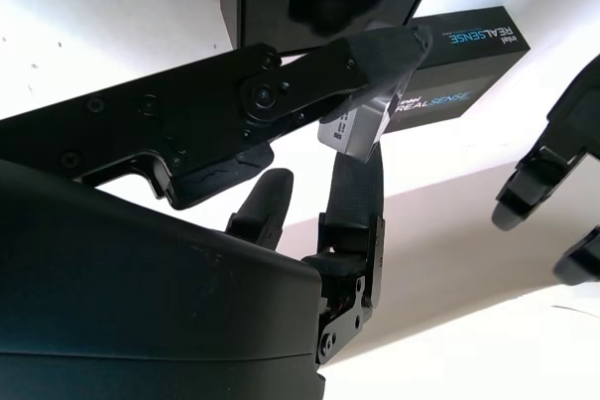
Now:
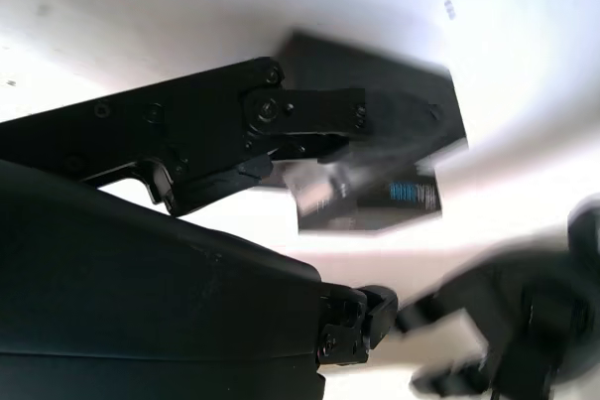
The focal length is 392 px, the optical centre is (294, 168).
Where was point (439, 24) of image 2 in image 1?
out of view
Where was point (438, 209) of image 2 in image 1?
[522, 47]
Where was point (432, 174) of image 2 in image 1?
[500, 8]
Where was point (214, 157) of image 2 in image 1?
on the gripper
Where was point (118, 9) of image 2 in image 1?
out of view
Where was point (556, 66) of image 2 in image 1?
out of view
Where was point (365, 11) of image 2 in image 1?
out of view
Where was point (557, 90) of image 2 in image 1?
out of view
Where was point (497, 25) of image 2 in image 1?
out of view
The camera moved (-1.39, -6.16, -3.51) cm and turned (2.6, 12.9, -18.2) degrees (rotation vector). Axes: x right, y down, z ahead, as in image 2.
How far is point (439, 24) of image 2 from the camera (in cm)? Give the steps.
Same point in image 1: out of view, so can't triangulate
Depth by eye ≈ 16.2 cm
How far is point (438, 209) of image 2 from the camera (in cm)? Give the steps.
Same point in image 1: (522, 47)
Lens distortion: small
Without the rotation = (522, 47) rotated by (-2.6, -12.9, 18.2) degrees = (436, 133)
Disparity in y = 133 − 209 = -76 px
Pixels from centre = 133 − 168 = -35 px
Depth = (focal length × move down − pixels from centre × move ahead) / disparity = (392 × (-6.16) − (-35) × (-3.51)) / (-76) = (-2414.72 − 122.85) / (-76) = -2537.57 / (-76) = 33.4 cm
